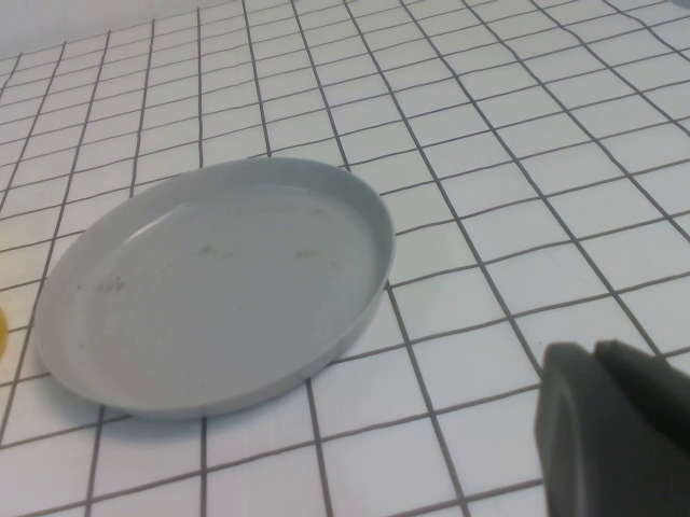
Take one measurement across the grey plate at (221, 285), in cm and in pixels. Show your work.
Real size ≈ 18.7 cm
Edge pixels: (38, 349), (392, 231)
Size in the image = √((392 − 38)² + (349 − 231)²) = 373 px
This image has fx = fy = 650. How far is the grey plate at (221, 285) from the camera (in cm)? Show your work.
Distance = focal length × real size / size in the image = 650 × 18.7 / 373 = 32.6 cm
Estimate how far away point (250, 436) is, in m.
0.28
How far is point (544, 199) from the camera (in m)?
0.36
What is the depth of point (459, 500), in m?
0.24
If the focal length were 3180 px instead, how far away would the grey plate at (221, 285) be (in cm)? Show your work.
Distance = focal length × real size / size in the image = 3180 × 18.7 / 373 = 159.4 cm
